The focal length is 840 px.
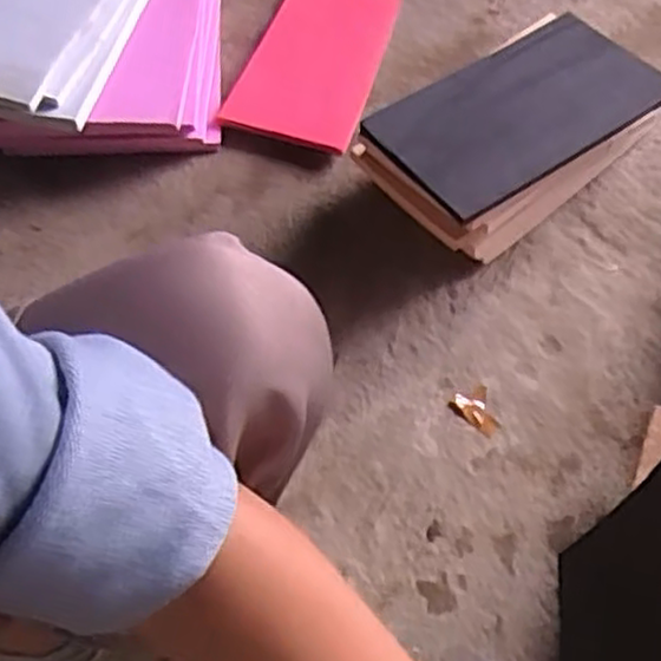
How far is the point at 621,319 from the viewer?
0.794m

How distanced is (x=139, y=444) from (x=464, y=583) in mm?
460

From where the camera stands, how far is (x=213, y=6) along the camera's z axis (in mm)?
982

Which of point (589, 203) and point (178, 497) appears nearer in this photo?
point (178, 497)

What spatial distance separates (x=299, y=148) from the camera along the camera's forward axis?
890 mm

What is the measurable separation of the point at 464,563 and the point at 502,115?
0.396 meters

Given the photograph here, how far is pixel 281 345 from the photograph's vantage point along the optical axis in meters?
0.358

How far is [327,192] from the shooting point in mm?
890

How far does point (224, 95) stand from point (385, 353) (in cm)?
39.0

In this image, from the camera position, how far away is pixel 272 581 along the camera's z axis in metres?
0.324

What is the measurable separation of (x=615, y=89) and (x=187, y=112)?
43.3cm

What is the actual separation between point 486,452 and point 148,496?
489 millimetres

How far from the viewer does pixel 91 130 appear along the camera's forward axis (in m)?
0.841

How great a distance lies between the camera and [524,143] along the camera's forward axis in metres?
0.748

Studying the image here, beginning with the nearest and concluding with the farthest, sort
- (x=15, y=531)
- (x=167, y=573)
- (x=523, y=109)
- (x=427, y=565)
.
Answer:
(x=15, y=531)
(x=167, y=573)
(x=427, y=565)
(x=523, y=109)

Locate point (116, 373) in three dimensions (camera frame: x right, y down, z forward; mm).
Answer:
(-74, 14, 299)

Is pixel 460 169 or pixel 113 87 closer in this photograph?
pixel 460 169

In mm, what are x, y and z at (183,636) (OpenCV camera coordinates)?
(-55, 114, 332)

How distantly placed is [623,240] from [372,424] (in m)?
0.329

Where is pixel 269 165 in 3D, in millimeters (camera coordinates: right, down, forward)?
(-66, -179, 902)

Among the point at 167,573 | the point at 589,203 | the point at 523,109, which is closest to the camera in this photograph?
the point at 167,573

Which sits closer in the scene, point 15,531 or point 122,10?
point 15,531

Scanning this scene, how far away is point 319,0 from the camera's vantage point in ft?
3.339
